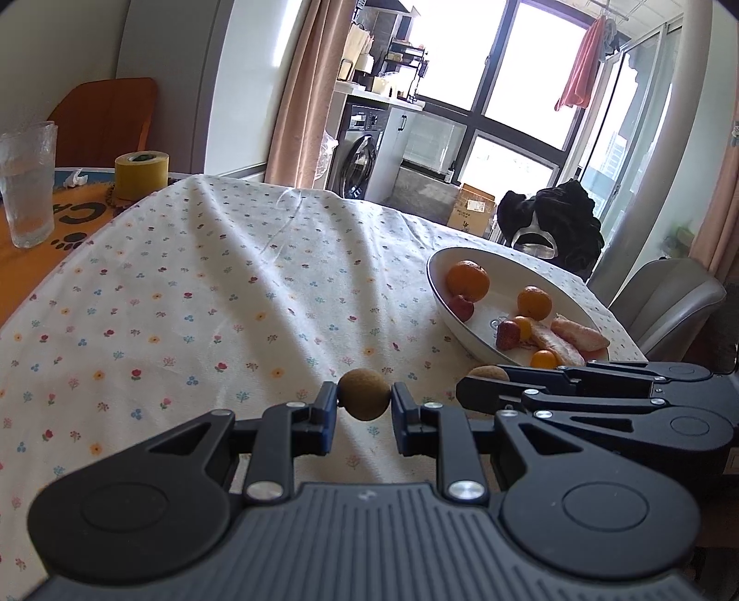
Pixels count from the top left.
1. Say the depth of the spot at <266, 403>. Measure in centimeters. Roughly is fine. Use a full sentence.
The range from the camera to the spot at <266, 403> is 20 centimeters.
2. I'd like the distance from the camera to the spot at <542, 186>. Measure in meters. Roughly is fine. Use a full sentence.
The estimated depth of the spot at <542, 186> from the camera is 2.50 meters.
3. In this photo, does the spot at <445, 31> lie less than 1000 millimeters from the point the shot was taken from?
nope
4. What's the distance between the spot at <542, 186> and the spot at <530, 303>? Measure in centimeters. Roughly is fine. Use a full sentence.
The spot at <530, 303> lies at a distance from the spot at <542, 186> of about 273 centimeters.
